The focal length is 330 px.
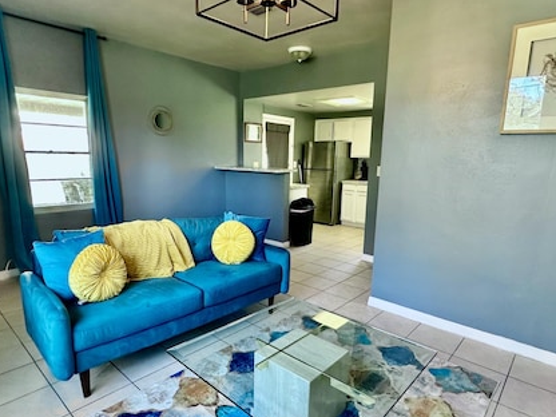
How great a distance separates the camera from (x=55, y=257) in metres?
2.05

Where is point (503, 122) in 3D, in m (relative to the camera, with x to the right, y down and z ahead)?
(1.52, -0.57, 2.27)

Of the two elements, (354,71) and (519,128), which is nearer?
(519,128)

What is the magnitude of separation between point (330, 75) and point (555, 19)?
2.64 metres

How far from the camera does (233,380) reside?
1650 millimetres

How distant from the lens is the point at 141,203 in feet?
14.9

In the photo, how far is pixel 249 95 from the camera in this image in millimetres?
5485

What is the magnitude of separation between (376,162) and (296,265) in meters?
1.67

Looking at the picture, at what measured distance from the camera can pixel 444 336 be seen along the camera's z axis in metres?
2.55

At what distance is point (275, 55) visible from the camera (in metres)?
4.56

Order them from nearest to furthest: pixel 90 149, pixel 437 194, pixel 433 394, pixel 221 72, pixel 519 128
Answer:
pixel 433 394 < pixel 519 128 < pixel 437 194 < pixel 90 149 < pixel 221 72

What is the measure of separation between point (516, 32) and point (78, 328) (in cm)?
316

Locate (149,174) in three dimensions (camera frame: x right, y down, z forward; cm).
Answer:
(-175, -45, 458)

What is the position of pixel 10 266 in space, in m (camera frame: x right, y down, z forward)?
(-2.88, 0.64, 3.59)

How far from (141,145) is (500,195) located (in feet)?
13.2

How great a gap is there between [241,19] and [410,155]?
217 centimetres

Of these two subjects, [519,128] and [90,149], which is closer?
[519,128]

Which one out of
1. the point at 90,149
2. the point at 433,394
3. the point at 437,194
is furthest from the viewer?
the point at 90,149

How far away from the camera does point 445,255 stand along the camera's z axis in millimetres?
2620

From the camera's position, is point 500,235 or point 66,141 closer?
point 500,235

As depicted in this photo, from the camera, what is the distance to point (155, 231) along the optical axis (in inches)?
105

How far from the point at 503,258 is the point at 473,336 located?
2.12 ft

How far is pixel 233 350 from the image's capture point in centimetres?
187
